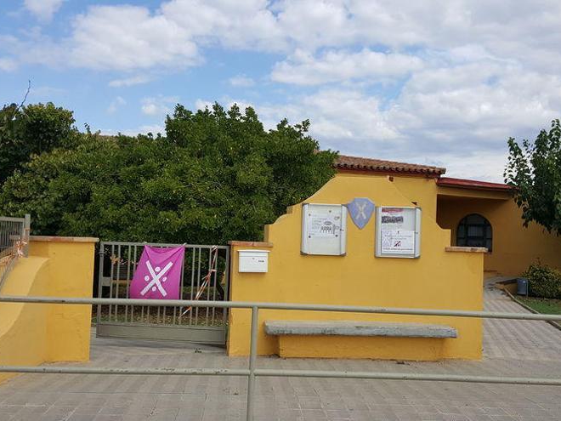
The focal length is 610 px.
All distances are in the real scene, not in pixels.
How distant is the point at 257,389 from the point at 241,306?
205 centimetres

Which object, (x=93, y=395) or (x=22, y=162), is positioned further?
(x=22, y=162)

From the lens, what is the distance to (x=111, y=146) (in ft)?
48.3

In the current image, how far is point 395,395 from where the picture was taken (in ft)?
21.4

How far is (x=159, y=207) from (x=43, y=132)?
4.65 meters

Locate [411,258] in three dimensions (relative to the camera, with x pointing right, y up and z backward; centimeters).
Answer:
(194, -70, -892)

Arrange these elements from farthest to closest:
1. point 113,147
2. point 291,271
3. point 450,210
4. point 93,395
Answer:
point 450,210
point 113,147
point 291,271
point 93,395

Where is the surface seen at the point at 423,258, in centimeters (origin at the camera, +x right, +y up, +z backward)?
(212, -72, -896)

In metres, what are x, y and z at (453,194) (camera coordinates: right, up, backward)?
(5.85, 0.55, -20.39)

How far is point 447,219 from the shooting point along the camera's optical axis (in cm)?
2239

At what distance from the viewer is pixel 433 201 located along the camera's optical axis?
65.4 ft

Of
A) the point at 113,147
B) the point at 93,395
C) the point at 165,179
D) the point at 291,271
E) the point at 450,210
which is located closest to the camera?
the point at 93,395

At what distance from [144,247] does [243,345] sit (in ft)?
6.63

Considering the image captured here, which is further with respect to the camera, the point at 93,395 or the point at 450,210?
the point at 450,210

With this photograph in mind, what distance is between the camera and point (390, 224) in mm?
8938

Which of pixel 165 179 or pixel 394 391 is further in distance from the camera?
pixel 165 179

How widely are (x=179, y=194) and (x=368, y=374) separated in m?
7.36

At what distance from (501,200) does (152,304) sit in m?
18.5

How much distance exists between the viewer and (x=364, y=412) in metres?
5.85

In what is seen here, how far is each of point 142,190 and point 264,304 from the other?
7.87 m

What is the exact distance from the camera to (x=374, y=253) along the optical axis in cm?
894

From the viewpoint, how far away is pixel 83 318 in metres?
8.08

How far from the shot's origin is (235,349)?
8645 millimetres
